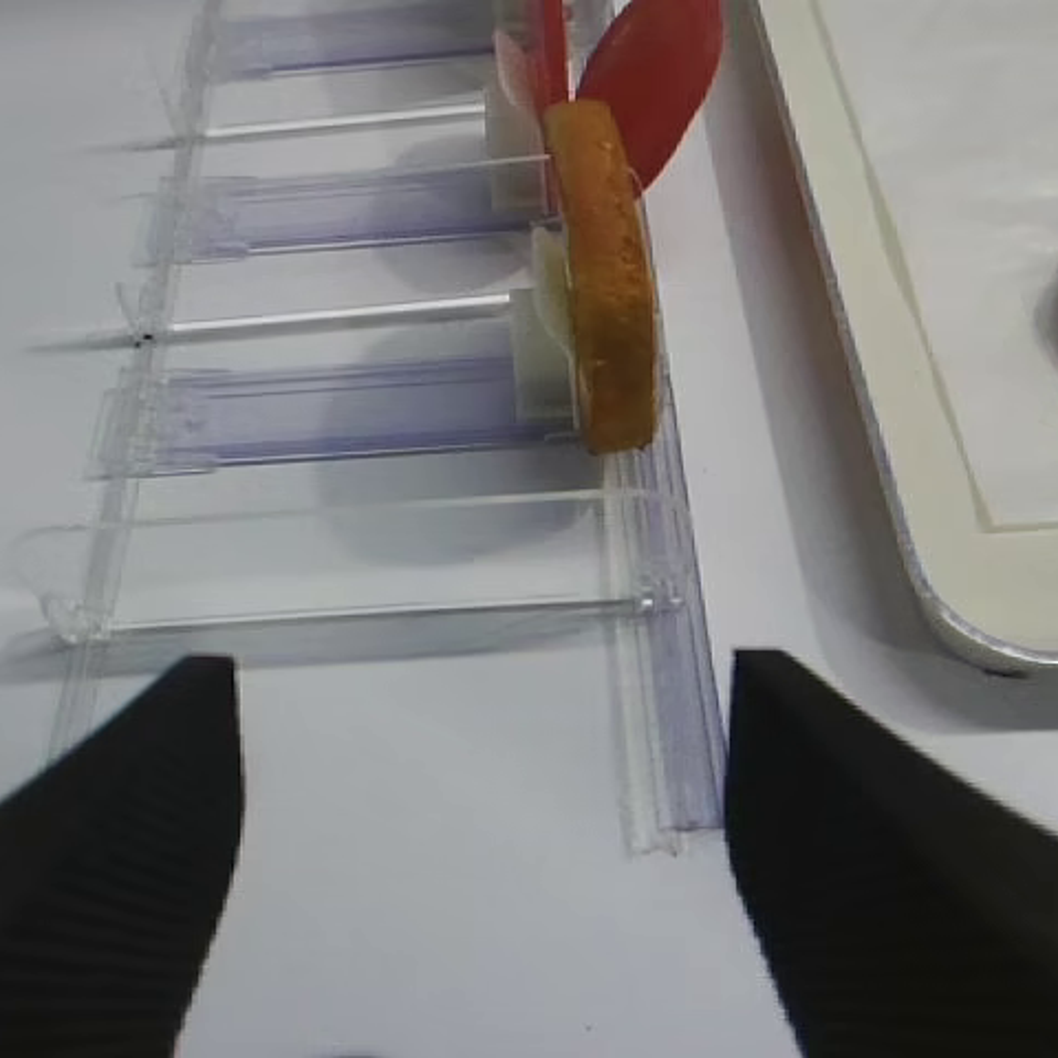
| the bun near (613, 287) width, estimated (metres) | 0.020 |
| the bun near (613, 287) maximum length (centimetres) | 9.7 |
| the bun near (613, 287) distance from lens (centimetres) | 26.6 |
